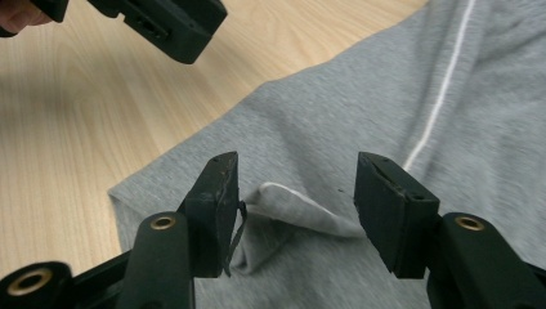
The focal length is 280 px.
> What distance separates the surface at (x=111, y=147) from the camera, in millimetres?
Maybe 198 millimetres.
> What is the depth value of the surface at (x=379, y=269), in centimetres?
I'd say 14.1 centimetres.
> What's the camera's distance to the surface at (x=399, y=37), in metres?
Approximately 0.233 metres.
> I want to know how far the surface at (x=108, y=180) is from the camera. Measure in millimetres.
Approximately 183 millimetres.
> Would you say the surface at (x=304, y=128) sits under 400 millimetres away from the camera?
yes
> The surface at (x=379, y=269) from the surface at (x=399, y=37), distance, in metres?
~0.188 metres
